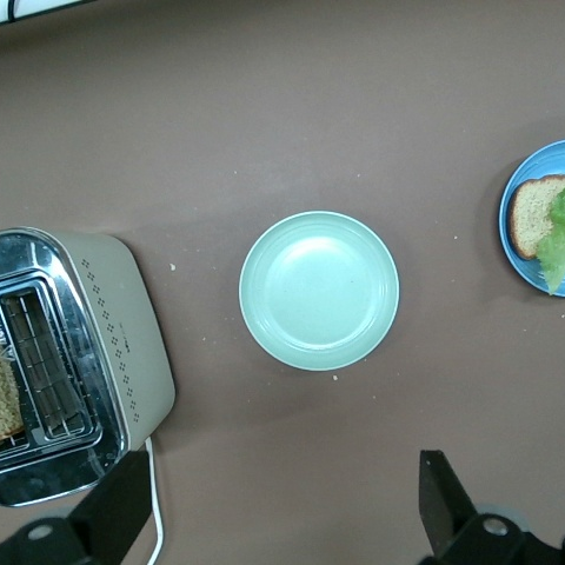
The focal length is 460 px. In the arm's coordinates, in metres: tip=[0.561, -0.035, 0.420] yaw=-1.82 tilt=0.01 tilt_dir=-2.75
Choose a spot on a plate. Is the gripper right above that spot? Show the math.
Plate: at (318, 285)
Going straight down, the gripper lands at: (305, 303)
Gap right in the image ≈ 0.017 m
Gap up in the image ≈ 0.023 m
Image right, in the arm's axes = (cos(yaw), sin(yaw)) = (cos(-1.82), sin(-1.82)) = (-0.247, -0.969)
Image up, in the arm's axes = (-sin(yaw), cos(yaw)) = (0.969, -0.247)
Move = gap right · image right + gap up · image up = 0.017 · (-0.247, -0.969) + 0.023 · (0.969, -0.247) = (0.018, -0.022) m
Goal = tip + move = (0.561, -0.035) + (0.018, -0.022) = (0.579, -0.057) m
Distance to move = √(0.018² + (-0.022)²) = 0.028 m
Lined up (within 0.02 m)? 0.028 ≥ 0.02, so no
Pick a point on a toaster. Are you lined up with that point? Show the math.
Toaster: at (61, 299)
Going straight down, the gripper lands at: (305, 303)
Gap right in the image ≈ -0.214 m
Gap up in the image ≈ 0.033 m
Image right, in the arm's axes = (cos(yaw), sin(yaw)) = (cos(-1.82), sin(-1.82)) = (-0.247, -0.969)
Image up, in the arm's axes = (-sin(yaw), cos(yaw)) = (0.969, -0.247)
Move = gap right · image right + gap up · image up = -0.214 · (-0.247, -0.969) + 0.033 · (0.969, -0.247) = (0.085, 0.199) m
Goal = tip + move = (0.561, -0.035) + (0.085, 0.199) = (0.646, 0.164) m
Distance to move = √(0.085² + 0.199²) = 0.216 m
Lined up (within 0.02 m)? 0.216 ≥ 0.02, so no
